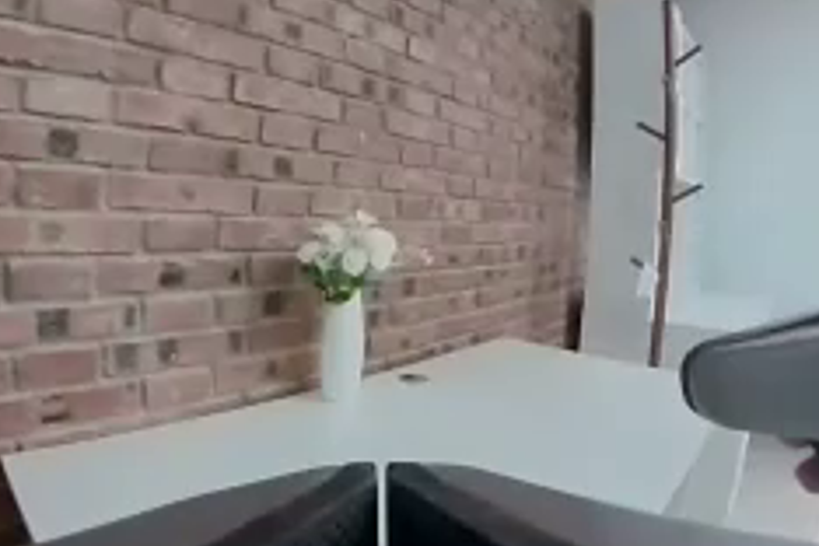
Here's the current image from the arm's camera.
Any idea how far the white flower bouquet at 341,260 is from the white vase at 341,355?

~190 millimeters

